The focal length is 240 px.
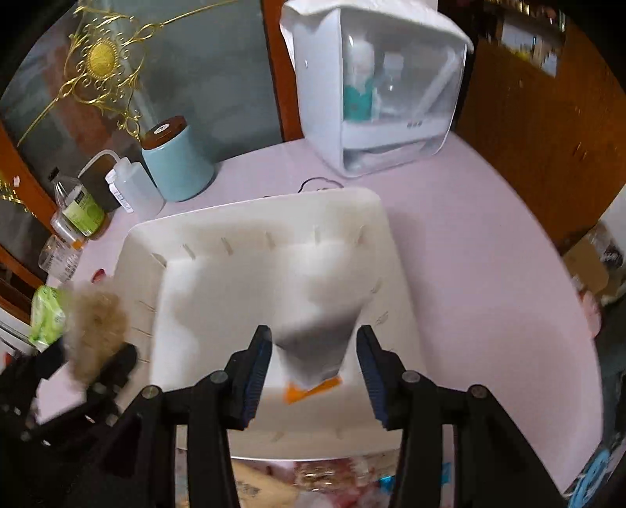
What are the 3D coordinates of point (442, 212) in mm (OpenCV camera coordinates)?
(199, -87, 325)

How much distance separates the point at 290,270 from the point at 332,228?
7.2 centimetres

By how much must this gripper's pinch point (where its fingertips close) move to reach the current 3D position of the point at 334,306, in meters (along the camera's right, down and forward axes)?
(0.023, 0.006, 0.136)

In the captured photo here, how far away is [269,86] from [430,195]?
35.6 centimetres

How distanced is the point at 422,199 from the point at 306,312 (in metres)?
0.25

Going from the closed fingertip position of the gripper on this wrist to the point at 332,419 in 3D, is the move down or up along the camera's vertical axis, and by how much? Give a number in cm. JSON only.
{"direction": "down", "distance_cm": 11.4}

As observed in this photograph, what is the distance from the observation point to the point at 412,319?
16.6 centimetres

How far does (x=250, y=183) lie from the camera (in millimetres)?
377

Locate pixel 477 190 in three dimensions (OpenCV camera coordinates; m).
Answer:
(0.303, -0.145, 0.349)

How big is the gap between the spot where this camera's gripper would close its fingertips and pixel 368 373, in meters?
0.04

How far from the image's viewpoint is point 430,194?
1.127ft

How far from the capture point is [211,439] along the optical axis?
0.05 meters

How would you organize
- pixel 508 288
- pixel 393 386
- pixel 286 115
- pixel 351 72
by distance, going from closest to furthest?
1. pixel 393 386
2. pixel 351 72
3. pixel 508 288
4. pixel 286 115

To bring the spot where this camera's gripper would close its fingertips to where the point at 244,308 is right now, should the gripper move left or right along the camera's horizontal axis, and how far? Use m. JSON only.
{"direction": "left", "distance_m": 0.082}

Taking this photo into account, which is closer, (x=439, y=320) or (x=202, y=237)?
(x=439, y=320)

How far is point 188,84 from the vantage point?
0.29m

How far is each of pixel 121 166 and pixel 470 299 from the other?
55.4 cm

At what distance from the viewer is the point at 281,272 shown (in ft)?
0.95

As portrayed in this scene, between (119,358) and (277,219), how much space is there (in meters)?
0.21

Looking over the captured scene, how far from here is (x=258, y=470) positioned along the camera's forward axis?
174 millimetres

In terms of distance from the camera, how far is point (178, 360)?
0.24 meters

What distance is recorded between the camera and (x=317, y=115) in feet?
0.96

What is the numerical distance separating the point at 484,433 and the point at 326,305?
226mm

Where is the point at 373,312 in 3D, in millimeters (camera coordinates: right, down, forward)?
(66, 48, 256)

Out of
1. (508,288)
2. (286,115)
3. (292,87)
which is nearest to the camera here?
(508,288)

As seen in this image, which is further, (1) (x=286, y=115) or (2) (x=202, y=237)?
(1) (x=286, y=115)

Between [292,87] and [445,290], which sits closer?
[445,290]
